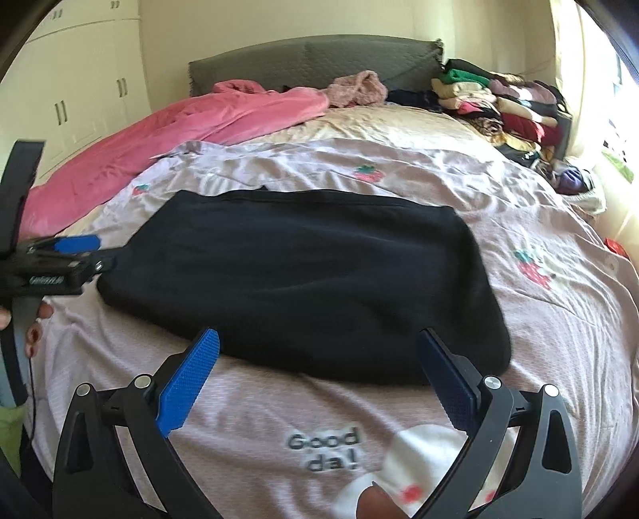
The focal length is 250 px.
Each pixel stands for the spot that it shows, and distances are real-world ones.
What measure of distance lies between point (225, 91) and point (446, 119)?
1.196 meters

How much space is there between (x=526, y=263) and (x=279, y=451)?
0.320 metres

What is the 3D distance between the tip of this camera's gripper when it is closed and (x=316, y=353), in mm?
43

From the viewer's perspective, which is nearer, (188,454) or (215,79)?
(188,454)

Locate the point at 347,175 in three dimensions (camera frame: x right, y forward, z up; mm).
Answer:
(51, 400, 149)

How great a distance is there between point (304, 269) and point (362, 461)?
0.519 feet

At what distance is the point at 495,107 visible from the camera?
1010mm

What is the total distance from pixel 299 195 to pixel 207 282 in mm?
168

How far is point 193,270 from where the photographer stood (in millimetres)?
222

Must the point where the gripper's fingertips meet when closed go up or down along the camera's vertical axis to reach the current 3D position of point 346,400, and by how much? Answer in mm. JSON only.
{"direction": "down", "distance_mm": 54}

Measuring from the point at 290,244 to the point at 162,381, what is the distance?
0.193 m

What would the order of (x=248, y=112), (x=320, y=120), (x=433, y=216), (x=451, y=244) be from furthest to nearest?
1. (x=320, y=120)
2. (x=248, y=112)
3. (x=433, y=216)
4. (x=451, y=244)

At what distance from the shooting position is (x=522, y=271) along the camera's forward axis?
0.698 ft

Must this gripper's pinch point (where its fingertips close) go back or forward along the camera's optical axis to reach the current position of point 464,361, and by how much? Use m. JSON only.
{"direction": "back", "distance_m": 0.055}

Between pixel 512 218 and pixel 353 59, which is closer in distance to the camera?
pixel 512 218

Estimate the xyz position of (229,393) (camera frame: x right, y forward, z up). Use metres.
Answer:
(-0.062, 0.147, -0.093)

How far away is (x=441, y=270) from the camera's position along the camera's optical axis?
0.680 ft

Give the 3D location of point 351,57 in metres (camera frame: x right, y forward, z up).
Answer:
(0.258, 1.381, 1.573)

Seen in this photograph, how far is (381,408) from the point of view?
13.5 centimetres

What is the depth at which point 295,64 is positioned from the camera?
57.98 inches

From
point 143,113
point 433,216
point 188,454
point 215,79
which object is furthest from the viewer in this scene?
point 143,113

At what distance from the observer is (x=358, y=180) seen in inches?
14.93

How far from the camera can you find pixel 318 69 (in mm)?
1475

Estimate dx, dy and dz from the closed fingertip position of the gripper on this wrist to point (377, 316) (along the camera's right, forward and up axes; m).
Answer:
(0.042, 0.042, -0.003)

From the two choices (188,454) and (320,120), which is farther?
(320,120)

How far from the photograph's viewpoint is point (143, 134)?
0.820 meters

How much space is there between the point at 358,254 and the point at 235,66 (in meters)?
2.224
